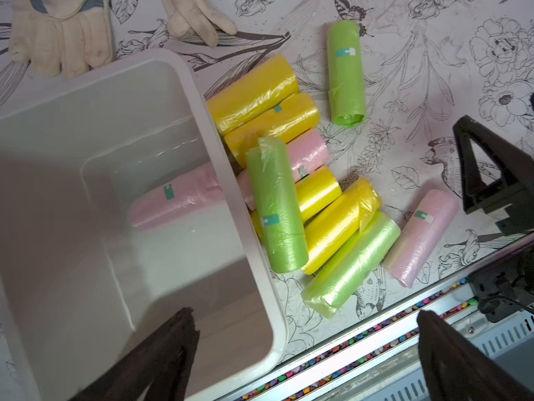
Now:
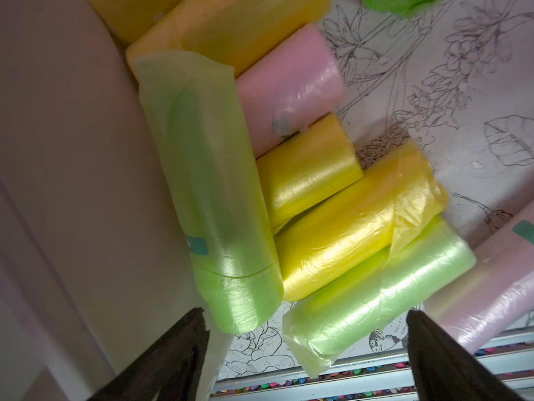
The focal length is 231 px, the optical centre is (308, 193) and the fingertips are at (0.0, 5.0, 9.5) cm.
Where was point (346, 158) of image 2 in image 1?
[334, 184]
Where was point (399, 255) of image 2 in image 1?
[364, 232]
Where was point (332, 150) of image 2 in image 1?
[327, 181]
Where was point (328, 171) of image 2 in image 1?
[326, 191]
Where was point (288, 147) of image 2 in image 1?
[304, 181]
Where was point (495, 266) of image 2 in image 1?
[410, 234]
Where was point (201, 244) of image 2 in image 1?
[275, 218]
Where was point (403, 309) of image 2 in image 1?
[372, 264]
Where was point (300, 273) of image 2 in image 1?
[316, 249]
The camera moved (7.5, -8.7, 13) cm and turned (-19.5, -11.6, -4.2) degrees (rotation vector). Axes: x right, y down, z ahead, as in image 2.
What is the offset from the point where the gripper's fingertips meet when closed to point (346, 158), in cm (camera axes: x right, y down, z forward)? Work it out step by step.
Match in image 1: (334, 184)
Lens distortion: small
Corrected for the turn = (334, 184) rotated by (19.5, 11.6, 4.2) degrees = (391, 102)
Disparity in y = 102 - 158 = -56 px
Pixels from centre = 102 - 193 = -91 px
Depth = (focal length * move down - pixels from centre * move ahead) / disparity = (231 * (-8.7) - (-91) * 13) / (-56) = (-2009.7 - (-1183)) / (-56) = -826.7 / (-56) = 14.8 cm
Right of the camera: about 2.5 cm
Down from the camera: about -2.1 cm
Offset = (right, down, depth) - fingertips = (2.5, -2.1, 14.8) - (0.0, 5.0, 9.5) = (2.5, -7.1, 5.3) cm
If I closed now, would that point be between the fingertips? no
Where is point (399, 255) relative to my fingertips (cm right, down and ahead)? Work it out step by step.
Match in image 1: (364, 232)
Lens distortion: small
Corrected for the turn = (364, 232) rotated by (19.5, 11.6, 4.2) degrees = (417, 159)
Disparity in y = 159 - 255 = -96 px
Pixels from centre = 159 - 193 = -34 px
Depth = (focal length * move down - pixels from centre * move ahead) / disparity = (231 * (-8.7) - (-34) * 13) / (-96) = (-2009.7 - (-442)) / (-96) = -1567.7 / (-96) = 16.3 cm
Right of the camera: about 6.5 cm
Down from the camera: about 4.1 cm
Offset = (right, down, depth) - fingertips = (6.5, 4.1, 16.3) - (0.0, 5.0, 9.5) = (6.5, -0.9, 6.8) cm
If I closed now, would that point be between the fingertips? no
